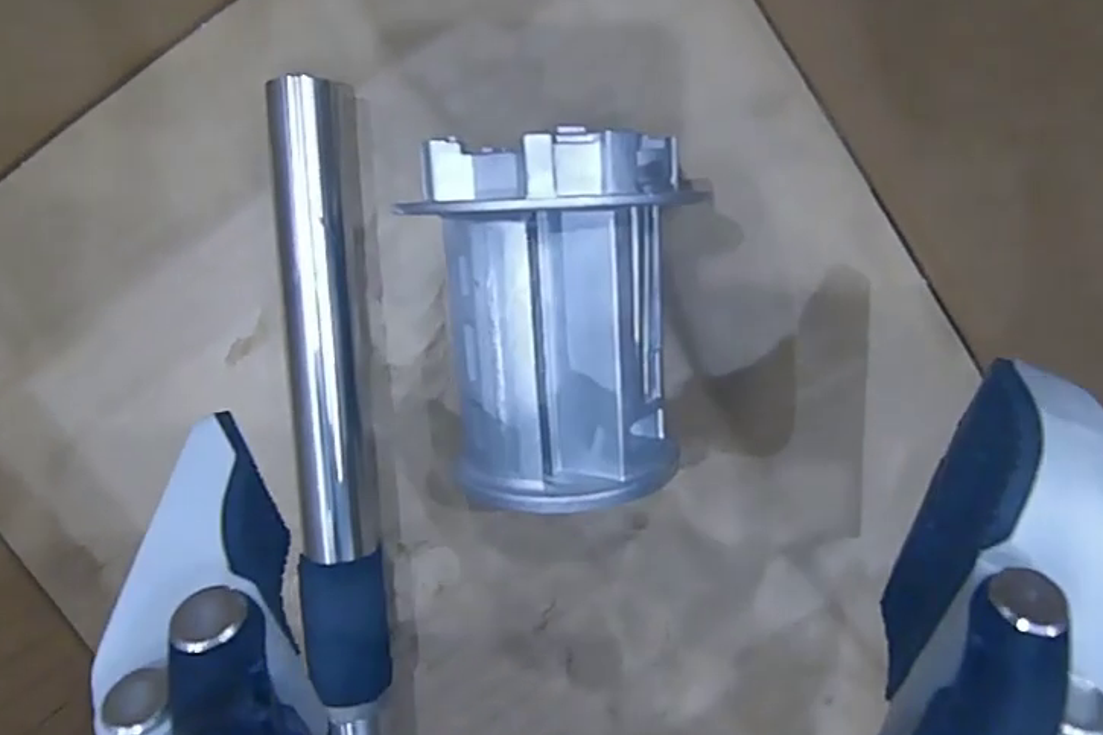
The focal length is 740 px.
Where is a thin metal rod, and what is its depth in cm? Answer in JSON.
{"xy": [315, 157], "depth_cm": 15.2}
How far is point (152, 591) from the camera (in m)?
0.088
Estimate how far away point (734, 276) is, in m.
0.175
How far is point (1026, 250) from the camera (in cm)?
13.1
